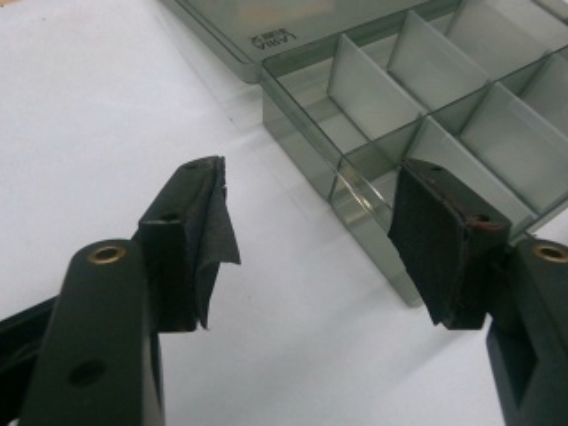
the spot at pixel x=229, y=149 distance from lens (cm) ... 20.4
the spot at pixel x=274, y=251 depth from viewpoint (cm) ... 17.7
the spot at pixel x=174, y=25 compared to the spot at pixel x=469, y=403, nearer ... spot at pixel x=469, y=403
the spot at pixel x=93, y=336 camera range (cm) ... 5.7
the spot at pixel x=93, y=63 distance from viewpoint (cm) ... 22.8
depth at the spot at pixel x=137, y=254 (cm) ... 7.5
